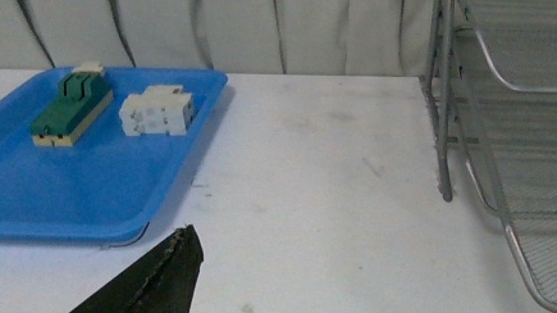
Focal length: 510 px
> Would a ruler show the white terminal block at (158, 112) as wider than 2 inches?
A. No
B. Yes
B.
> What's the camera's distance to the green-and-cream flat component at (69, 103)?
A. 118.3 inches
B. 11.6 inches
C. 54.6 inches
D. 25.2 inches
D.
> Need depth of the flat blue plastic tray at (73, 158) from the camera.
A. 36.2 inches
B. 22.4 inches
B.
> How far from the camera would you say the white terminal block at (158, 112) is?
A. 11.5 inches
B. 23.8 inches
B.
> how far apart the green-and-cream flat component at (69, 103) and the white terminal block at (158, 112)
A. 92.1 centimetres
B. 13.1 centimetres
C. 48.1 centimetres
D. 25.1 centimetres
B.
